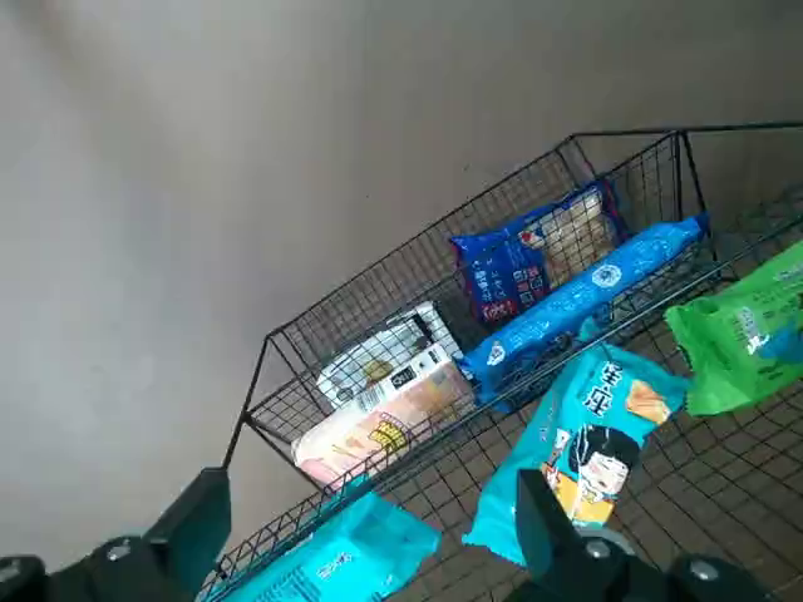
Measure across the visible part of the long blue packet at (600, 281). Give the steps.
Real size ~ 20.6 cm
Endpoints: (474, 380), (677, 222)
Apparent size = sqrt((677 - 474)**2 + (380 - 222)**2) = 257 px
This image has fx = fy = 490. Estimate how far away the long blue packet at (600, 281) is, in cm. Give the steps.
Distance = focal length * real size / apparent size = 490 * 20.6 / 257 = 39.3 cm
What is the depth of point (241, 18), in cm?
55.9
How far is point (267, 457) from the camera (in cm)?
60.7
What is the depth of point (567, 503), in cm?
20.7
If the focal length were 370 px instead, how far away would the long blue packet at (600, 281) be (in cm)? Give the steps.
Distance = focal length * real size / apparent size = 370 * 20.6 / 257 = 29.7 cm
